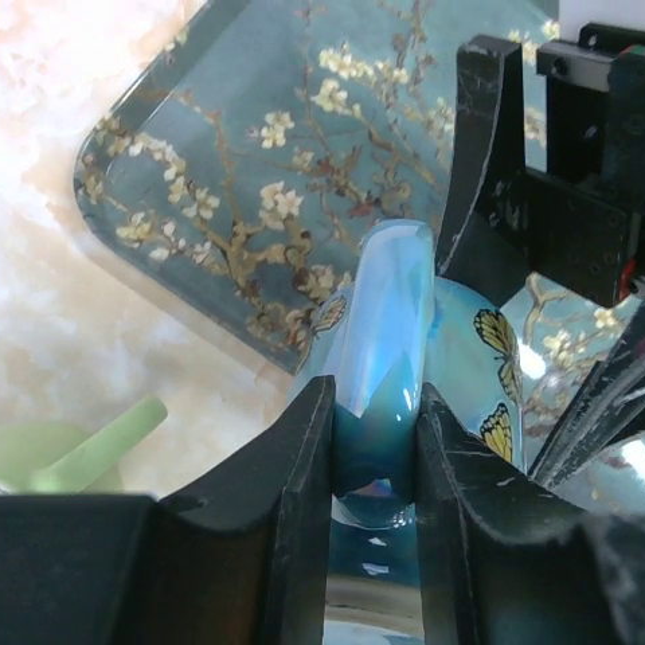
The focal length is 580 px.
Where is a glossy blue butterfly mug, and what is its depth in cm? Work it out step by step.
Position in the image: (406, 329)
Opposite edges: (400, 220), (412, 585)
Apparent span = √((412 - 400)² + (585 - 220)²) = 365 px
True span ≈ 8.9 cm
Distance from the camera = focal length · true span / apparent span = 580 · 8.9 / 365 = 14.1 cm
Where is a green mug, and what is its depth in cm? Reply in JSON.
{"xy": [23, 457], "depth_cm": 20.5}
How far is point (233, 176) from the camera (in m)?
0.317
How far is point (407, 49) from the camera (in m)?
0.355
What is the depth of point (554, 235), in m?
0.222
